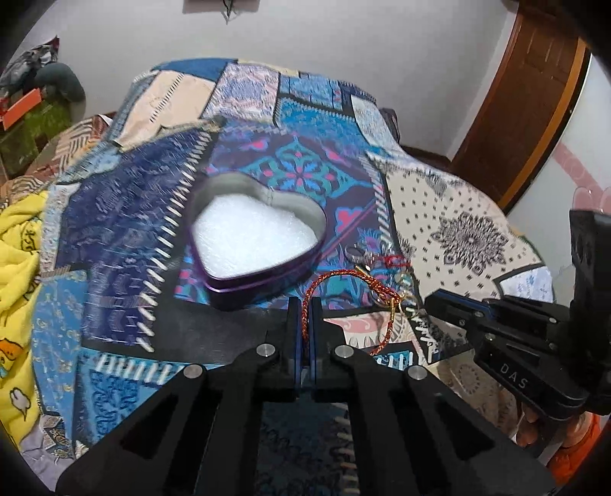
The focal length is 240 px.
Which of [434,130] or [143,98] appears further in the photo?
[434,130]

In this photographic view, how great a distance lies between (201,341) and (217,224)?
7.9 cm

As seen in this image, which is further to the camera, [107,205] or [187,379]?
[107,205]

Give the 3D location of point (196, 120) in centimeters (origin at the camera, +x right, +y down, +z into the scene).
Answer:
(-23.3, -26.4, 40.4)

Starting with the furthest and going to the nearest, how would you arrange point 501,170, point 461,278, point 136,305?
point 501,170 → point 461,278 → point 136,305

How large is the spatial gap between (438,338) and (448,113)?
2.108 metres

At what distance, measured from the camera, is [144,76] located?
1.247 ft

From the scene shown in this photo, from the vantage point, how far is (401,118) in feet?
5.004

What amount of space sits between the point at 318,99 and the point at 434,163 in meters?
1.778

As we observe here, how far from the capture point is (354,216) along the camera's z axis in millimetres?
227

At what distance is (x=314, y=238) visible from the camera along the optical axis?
16.3 centimetres

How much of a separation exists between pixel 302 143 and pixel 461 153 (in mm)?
2151

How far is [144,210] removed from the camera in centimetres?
16.6

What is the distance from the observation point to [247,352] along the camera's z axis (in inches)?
3.11

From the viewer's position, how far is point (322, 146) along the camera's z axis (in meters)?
0.274

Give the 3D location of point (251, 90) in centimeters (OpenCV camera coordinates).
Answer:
(-14.6, -41.1, 51.1)

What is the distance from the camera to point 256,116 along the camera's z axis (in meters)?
0.467

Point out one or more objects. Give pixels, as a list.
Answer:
- red-and-gold braided cord bracelet (345, 301)
